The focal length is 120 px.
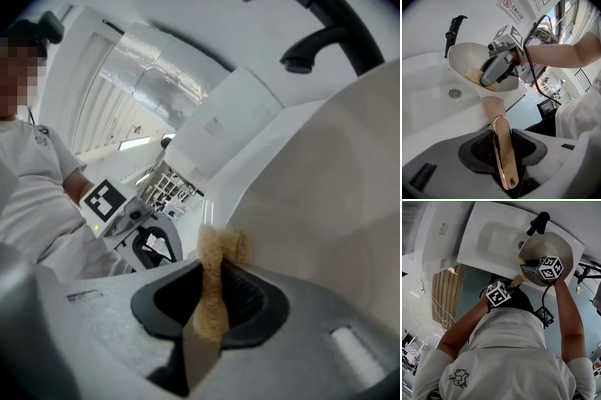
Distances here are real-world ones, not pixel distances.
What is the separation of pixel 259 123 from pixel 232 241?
45.9 centimetres

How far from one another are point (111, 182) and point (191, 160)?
1.184ft

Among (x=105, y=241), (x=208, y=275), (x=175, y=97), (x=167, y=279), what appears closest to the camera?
(x=167, y=279)

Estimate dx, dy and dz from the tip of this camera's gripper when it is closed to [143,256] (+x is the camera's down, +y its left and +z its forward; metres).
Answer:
(0.041, 0.100, 0.072)

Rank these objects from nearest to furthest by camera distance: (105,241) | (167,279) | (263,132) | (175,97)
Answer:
(167,279), (105,241), (263,132), (175,97)

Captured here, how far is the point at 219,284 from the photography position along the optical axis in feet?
0.308

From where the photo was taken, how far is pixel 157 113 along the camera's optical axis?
1.574 ft

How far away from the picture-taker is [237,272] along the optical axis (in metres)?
0.078

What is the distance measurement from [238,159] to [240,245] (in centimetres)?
33.9

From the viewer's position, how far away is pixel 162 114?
0.478 meters

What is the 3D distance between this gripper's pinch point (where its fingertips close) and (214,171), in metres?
0.430

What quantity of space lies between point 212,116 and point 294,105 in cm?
28.8

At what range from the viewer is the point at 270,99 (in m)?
0.306

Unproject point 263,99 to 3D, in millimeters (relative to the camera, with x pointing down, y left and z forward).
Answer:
(-370, -223, 314)

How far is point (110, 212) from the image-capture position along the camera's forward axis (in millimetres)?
165

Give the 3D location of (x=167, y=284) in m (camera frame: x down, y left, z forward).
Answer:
(0.051, 0.020, 0.062)

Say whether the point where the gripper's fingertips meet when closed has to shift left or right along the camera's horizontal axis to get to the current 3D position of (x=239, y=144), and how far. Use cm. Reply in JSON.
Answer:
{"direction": "right", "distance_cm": 14.6}

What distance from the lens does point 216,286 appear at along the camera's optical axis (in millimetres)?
94

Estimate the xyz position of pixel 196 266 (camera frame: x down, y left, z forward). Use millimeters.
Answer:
(56, 4, 92)

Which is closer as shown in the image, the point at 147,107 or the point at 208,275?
the point at 208,275

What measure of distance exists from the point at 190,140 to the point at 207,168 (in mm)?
137

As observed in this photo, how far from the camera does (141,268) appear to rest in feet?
0.550

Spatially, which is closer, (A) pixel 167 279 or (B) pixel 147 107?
(A) pixel 167 279

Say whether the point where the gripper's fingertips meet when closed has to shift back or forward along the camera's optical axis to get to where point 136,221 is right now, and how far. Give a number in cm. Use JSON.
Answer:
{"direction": "forward", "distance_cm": 8.3}

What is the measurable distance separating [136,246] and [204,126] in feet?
1.467

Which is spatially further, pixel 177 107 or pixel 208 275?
pixel 177 107

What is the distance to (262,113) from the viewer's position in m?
0.341
